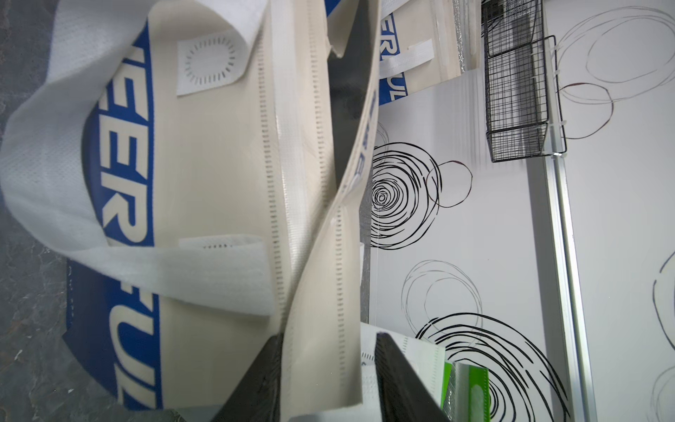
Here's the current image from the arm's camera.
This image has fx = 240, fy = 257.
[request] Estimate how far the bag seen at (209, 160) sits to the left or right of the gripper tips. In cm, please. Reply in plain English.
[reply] Measured left/right from the fingertips, the bag seen at (209, 160) sits 5.1 cm left.
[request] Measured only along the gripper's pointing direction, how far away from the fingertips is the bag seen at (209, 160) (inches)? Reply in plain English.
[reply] The fingertips would draw level with the bag seen at (209, 160) after a forward move of 1.3 in.
